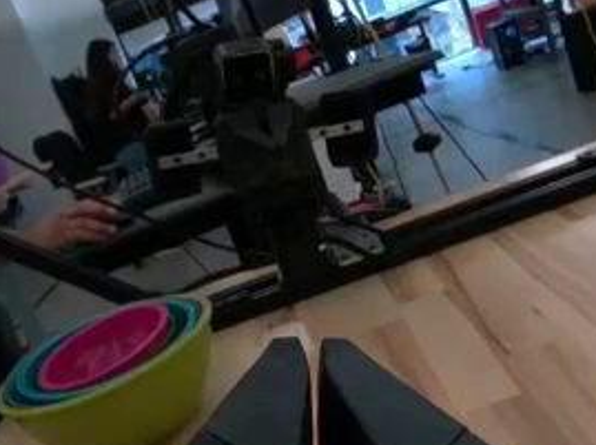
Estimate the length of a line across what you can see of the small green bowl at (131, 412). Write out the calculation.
Real size ≈ 14.5 cm
Edges: (32, 435), (208, 352)
Size in pixels = √((208 − 32)² + (435 − 352)²) = 195 px
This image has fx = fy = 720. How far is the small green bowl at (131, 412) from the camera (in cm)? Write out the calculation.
Depth = focal length × real size ÷ size in pixels = 720 × 14.5 ÷ 195 = 53.5 cm
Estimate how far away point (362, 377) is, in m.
0.089
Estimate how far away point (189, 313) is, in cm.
59.4
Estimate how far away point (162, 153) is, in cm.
58.5
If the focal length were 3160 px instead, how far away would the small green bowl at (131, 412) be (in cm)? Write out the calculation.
Depth = focal length × real size ÷ size in pixels = 3160 × 14.5 ÷ 195 = 235.0 cm
